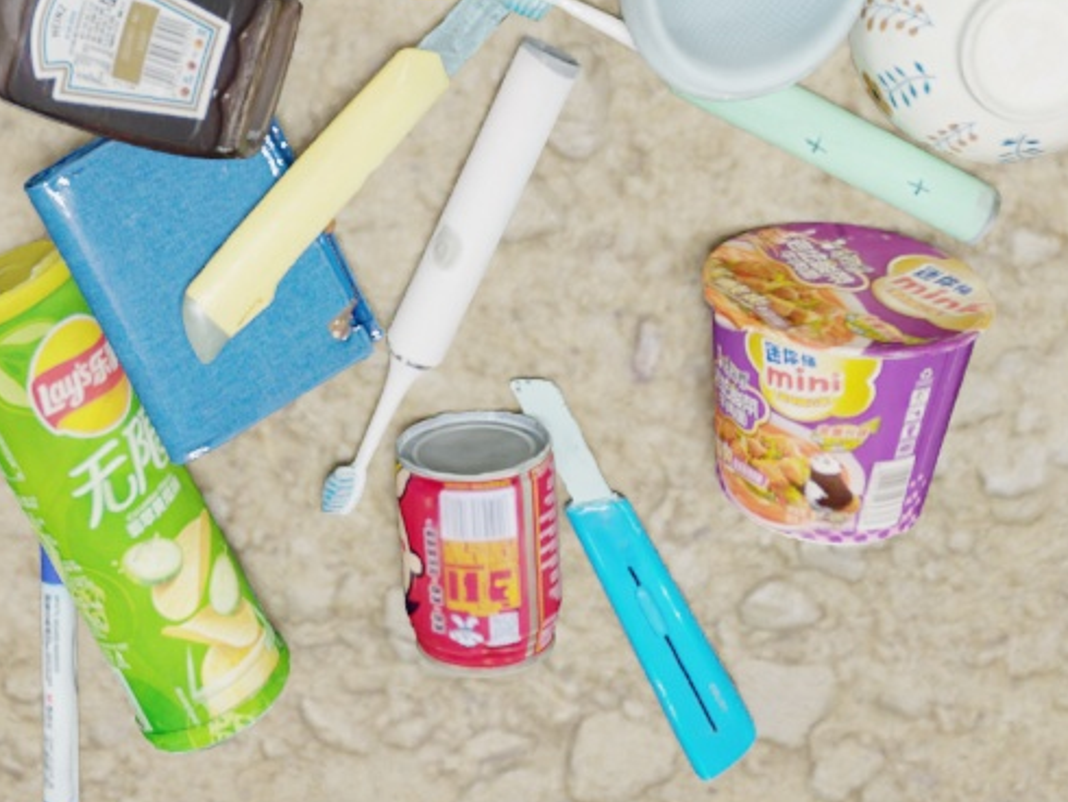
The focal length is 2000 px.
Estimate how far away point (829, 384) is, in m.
0.748
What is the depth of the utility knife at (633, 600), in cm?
86.4
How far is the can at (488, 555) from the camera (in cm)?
83.3
